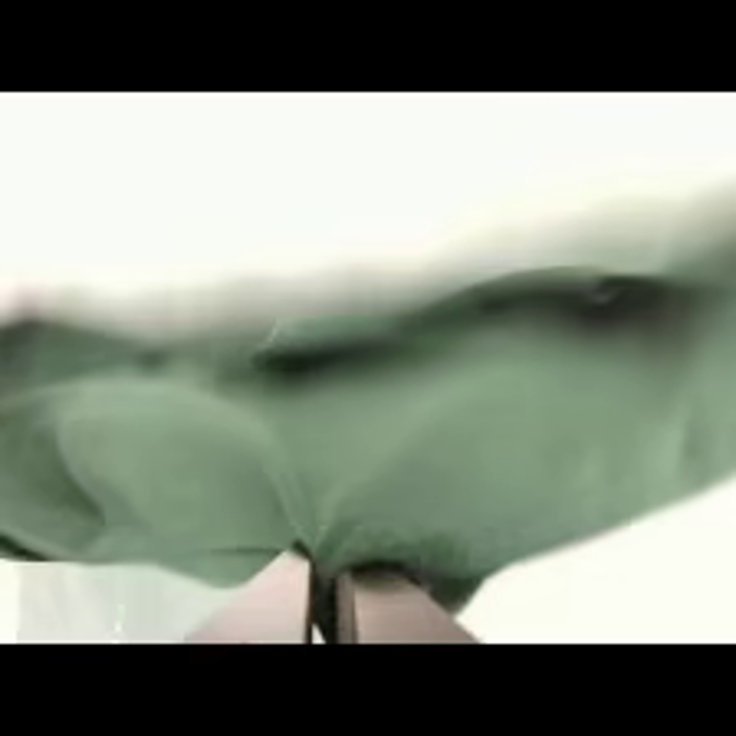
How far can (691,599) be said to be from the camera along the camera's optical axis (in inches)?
15.52

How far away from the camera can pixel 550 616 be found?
1.378 feet

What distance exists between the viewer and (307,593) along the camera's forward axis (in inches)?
6.27

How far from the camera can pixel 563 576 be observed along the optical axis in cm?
42.2

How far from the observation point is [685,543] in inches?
15.81

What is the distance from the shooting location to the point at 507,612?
0.429 meters

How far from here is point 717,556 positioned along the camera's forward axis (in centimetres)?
39.4

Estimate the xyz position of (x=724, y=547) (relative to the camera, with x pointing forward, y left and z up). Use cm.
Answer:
(39.3, -21.0, -7.2)

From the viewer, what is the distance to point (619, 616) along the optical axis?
406 millimetres

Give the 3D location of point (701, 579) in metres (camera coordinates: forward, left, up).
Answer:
(0.395, -0.199, -0.089)

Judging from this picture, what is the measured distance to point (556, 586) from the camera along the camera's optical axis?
0.423m

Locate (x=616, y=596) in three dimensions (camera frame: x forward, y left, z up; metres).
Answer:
(0.409, -0.161, -0.102)
